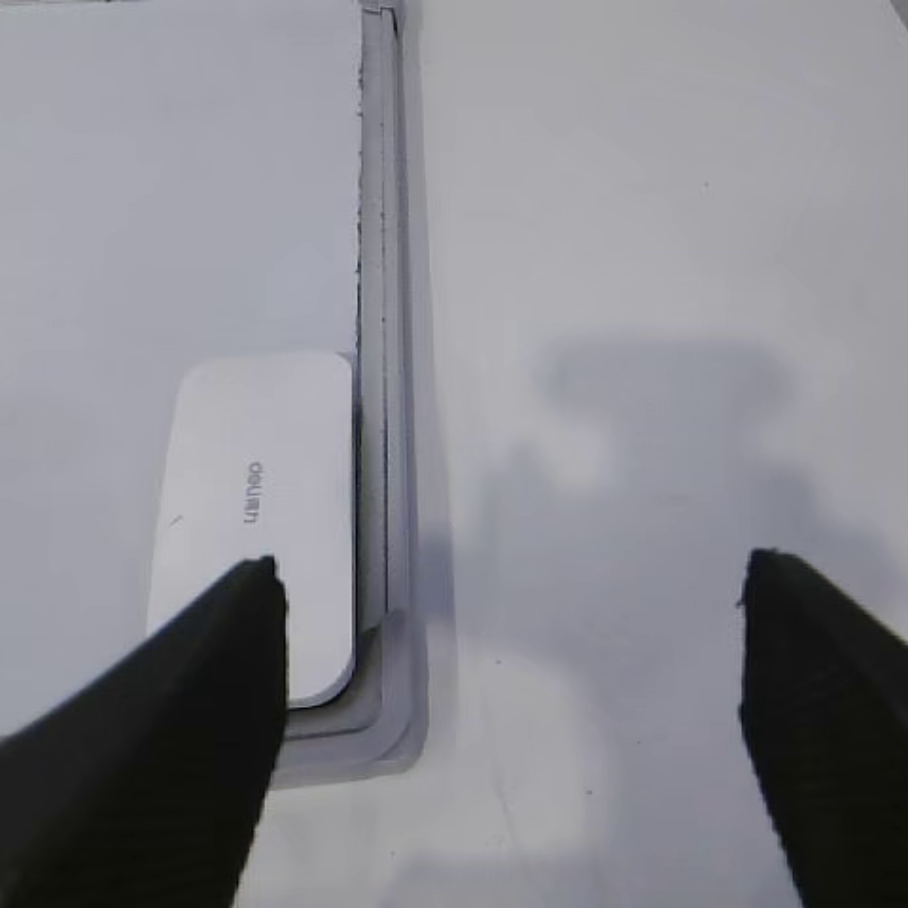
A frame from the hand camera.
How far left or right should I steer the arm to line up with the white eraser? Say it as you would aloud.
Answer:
Left three inches
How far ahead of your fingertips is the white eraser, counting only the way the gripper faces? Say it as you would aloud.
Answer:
Seven inches
